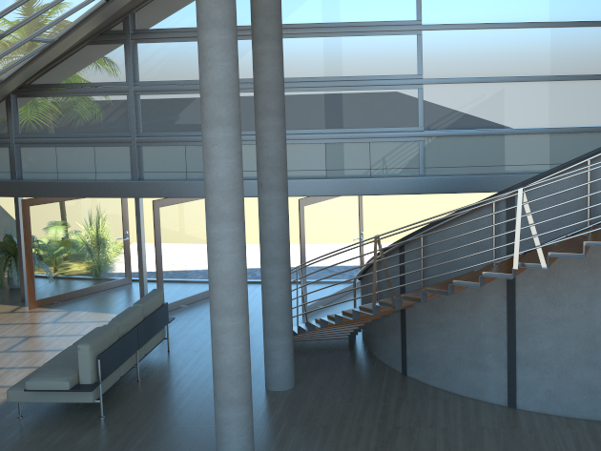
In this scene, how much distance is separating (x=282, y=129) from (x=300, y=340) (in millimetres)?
3856

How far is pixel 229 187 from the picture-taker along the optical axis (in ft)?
26.9

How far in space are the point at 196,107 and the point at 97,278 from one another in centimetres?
422

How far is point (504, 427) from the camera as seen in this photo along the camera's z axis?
9.40 m

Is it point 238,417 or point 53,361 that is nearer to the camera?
point 238,417

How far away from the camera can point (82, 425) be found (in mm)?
10145

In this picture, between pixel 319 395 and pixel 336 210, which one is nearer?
pixel 319 395

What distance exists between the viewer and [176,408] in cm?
1051

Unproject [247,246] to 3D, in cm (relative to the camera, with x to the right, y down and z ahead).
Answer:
(-127, 50, 2072)

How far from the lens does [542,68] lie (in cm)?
1384

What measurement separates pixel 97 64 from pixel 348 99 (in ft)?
14.7

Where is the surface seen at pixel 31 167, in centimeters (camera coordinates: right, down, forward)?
(-483, -107, 1571)

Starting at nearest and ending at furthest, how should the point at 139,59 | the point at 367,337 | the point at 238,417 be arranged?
the point at 238,417 < the point at 367,337 < the point at 139,59

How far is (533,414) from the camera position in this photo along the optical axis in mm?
9714

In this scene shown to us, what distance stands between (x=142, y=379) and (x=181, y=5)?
252 inches

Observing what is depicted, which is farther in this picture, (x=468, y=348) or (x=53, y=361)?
(x=53, y=361)

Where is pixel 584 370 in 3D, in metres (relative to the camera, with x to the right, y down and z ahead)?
(3.19, 1.63, 9.39)

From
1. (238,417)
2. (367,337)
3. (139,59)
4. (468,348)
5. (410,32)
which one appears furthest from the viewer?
(139,59)

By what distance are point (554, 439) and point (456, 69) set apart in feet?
22.7

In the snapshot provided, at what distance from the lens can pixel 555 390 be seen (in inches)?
377

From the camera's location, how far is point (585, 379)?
9.41 meters

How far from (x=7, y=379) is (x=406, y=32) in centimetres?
799

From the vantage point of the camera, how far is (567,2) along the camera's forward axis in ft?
44.8
